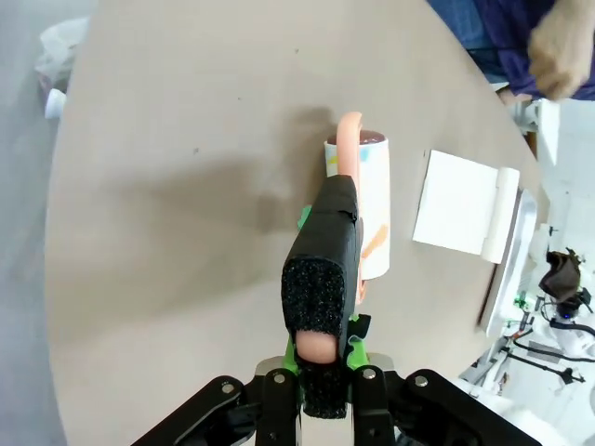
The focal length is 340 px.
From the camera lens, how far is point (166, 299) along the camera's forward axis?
0.18 m

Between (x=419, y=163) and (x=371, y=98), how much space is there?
10.6 cm

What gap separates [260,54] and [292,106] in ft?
0.14

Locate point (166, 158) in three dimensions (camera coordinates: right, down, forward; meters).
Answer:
(-0.070, -0.037, 0.169)

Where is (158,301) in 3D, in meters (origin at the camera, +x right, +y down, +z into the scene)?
(-0.081, 0.043, 0.182)

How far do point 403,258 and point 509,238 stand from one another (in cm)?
44.4

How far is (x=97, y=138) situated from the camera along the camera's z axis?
0.14m

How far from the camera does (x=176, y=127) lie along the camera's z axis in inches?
6.61

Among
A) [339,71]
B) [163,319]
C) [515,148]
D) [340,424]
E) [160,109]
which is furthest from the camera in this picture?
[515,148]

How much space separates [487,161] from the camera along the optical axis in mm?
493

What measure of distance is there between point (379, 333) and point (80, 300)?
1.006 feet

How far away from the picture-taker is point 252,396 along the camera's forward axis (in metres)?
0.10

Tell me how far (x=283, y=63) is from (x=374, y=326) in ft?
0.90

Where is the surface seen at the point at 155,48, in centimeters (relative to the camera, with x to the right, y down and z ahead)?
(-7.4, -9.4, 14.9)

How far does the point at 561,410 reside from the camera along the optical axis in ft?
8.23

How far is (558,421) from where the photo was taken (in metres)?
2.50

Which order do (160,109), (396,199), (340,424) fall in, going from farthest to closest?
(340,424) → (396,199) → (160,109)

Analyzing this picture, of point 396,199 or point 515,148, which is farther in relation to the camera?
point 515,148

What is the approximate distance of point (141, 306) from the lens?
17.5cm

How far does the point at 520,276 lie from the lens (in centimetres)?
83.8

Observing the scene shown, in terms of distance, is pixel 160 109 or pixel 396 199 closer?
pixel 160 109

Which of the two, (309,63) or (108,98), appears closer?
(108,98)

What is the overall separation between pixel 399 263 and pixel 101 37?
0.33 meters
